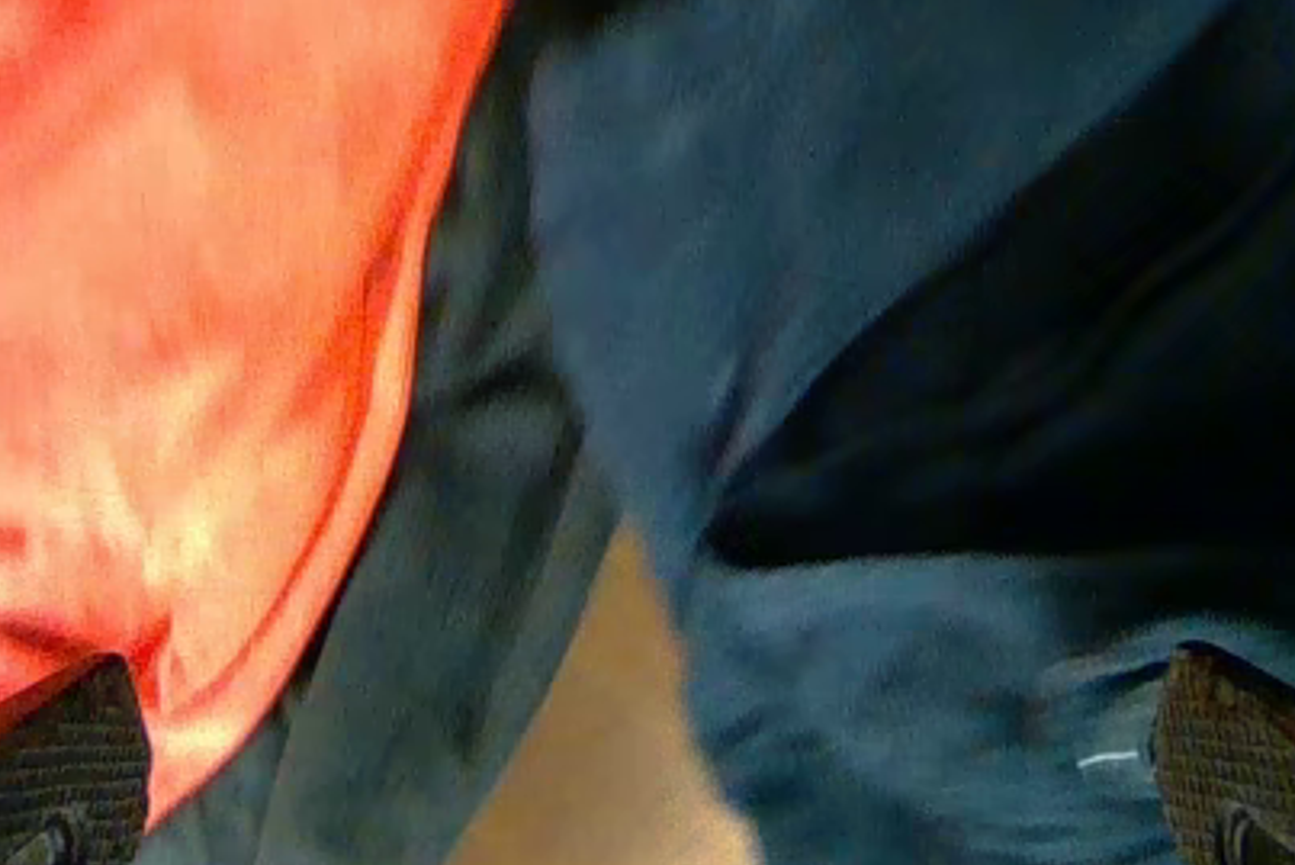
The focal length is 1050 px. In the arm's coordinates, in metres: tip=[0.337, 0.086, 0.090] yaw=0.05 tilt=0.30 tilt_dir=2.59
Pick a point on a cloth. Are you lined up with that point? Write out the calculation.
Cloth: at (1139, 329)
Going straight down, the gripper lands at: (772, 416)
Offset right in the image ≈ 0.052 m
Offset up in the image ≈ 0.018 m
Image right, in the arm's axes = (cos(yaw), sin(yaw)) = (cos(0.05), sin(0.05)) = (0.999, 0.050)
Image up, in the arm's axes = (-sin(yaw), cos(yaw)) = (-0.050, 0.999)
Move = offset right × image right + offset up × image up = 0.052 × (0.999, 0.050) + 0.018 × (-0.050, 0.999) = (0.051, 0.021) m
New position = tip + move = (0.337, 0.086) + (0.051, 0.021) = (0.388, 0.107) m
Length of the move = √(0.051² + 0.021²) = 0.055 m
Lined up (within 0.02 m)? 0.055 ≥ 0.02, so no
